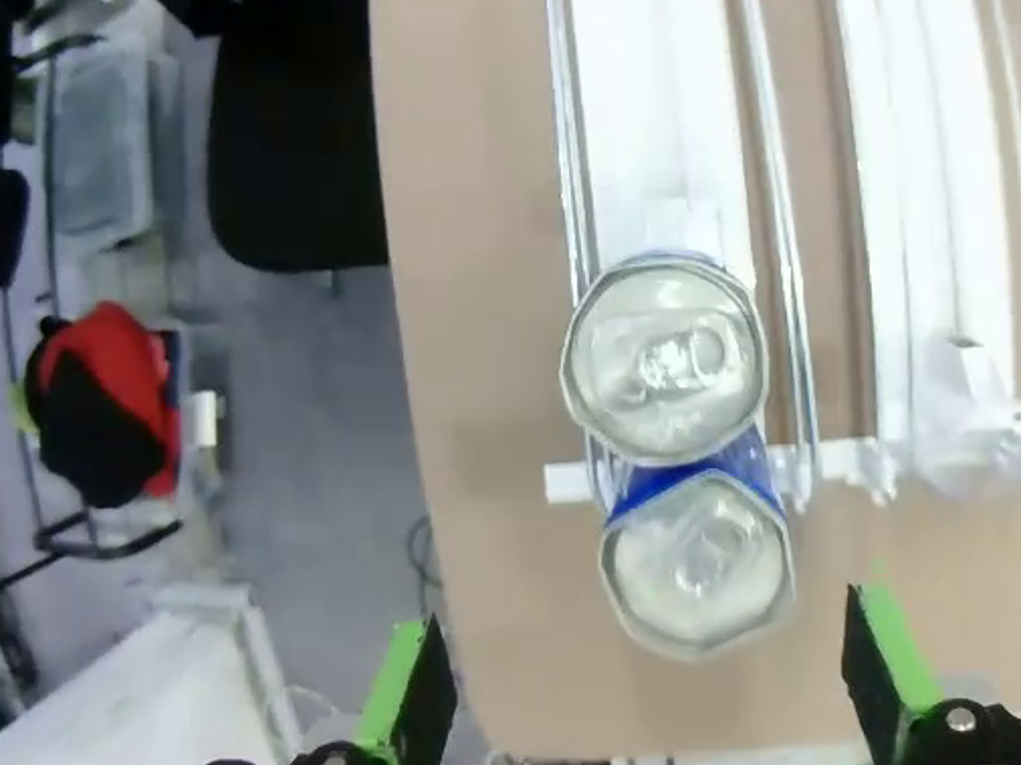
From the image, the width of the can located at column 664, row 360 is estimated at 5.1 centimeters.
